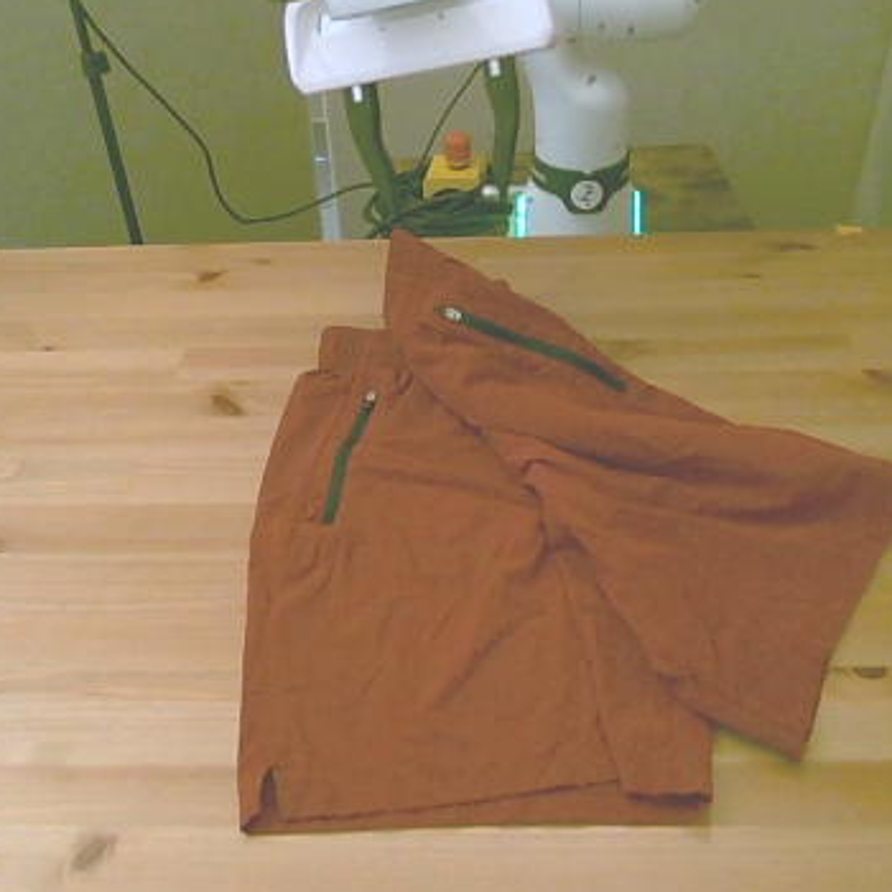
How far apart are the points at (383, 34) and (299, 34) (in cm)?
6.6
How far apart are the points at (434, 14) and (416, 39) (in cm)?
2.2
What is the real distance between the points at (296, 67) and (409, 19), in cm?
9.5
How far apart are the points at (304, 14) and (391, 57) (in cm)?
7.4
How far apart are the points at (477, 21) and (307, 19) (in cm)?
13.1
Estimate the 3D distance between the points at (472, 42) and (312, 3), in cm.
12.6
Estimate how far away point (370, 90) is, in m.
0.75
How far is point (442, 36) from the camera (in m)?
0.71
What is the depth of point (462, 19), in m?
0.70
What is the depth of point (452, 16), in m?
0.70
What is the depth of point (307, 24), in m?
0.74
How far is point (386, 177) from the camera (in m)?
0.76
